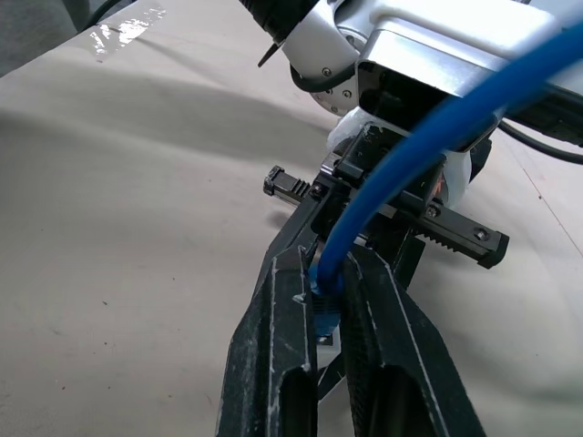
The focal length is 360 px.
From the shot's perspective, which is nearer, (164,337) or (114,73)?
(164,337)

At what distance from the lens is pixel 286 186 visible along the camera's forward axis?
168 millimetres

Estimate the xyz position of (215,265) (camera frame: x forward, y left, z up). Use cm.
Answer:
(15.7, 3.1, -2.1)

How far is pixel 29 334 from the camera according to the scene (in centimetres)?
12.0

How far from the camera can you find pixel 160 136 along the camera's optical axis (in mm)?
212

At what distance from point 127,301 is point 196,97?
164 millimetres

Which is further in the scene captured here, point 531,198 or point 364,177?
point 531,198

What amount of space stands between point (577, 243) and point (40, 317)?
0.987 feet

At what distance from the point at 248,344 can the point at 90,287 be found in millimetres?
100

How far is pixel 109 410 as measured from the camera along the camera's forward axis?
110 millimetres

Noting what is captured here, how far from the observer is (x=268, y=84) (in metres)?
0.288

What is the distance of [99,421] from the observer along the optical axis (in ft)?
0.353

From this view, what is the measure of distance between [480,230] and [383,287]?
7.5 centimetres

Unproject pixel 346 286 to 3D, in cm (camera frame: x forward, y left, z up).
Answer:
(7.6, -1.3, -1.4)

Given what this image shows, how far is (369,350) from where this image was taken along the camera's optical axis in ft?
0.199

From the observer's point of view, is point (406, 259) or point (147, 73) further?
point (147, 73)

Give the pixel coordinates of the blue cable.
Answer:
(428, 150)

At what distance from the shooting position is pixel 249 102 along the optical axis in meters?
0.263
